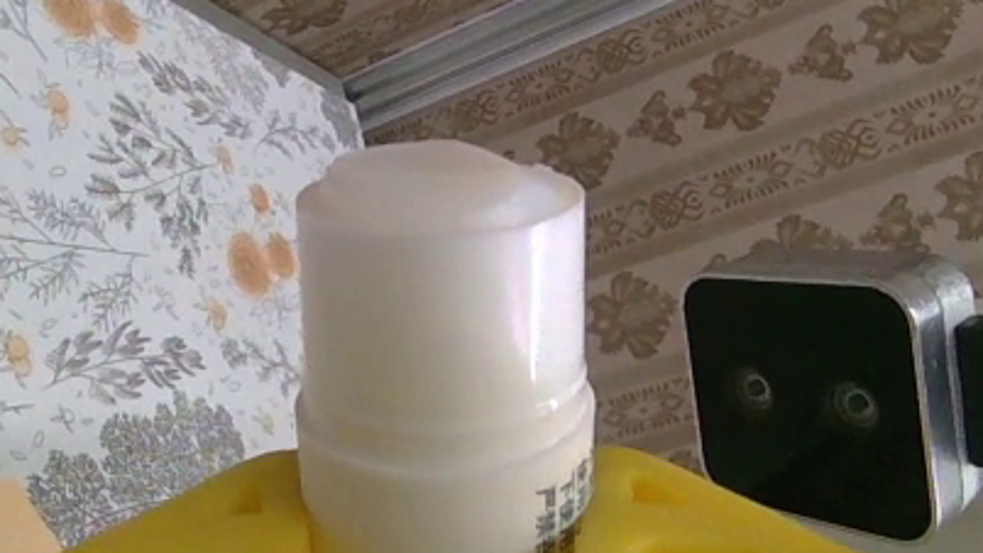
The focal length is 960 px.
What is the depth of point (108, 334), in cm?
43.9
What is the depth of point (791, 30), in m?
0.746
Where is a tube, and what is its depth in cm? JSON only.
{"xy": [443, 351], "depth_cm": 6.8}
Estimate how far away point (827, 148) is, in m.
0.717
